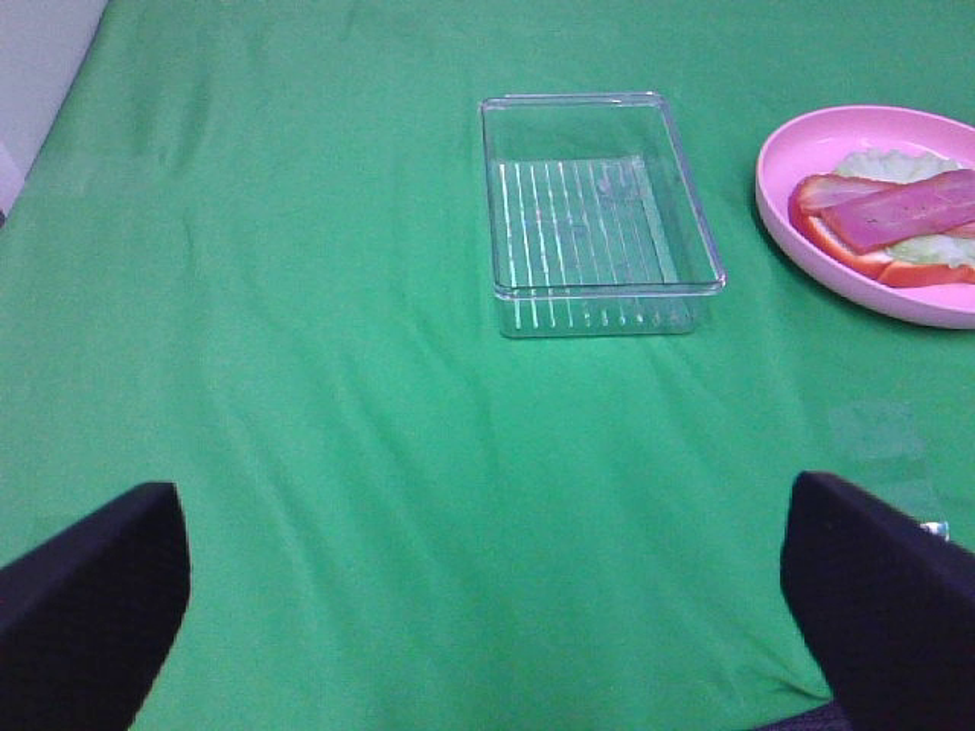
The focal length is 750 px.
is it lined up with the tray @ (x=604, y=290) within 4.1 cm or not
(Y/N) N
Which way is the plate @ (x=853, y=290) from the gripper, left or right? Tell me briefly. Easy: right.
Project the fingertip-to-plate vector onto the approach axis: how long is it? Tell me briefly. Approx. 34.0 cm.
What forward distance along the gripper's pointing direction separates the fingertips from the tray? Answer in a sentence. That'd be 30.8 cm.
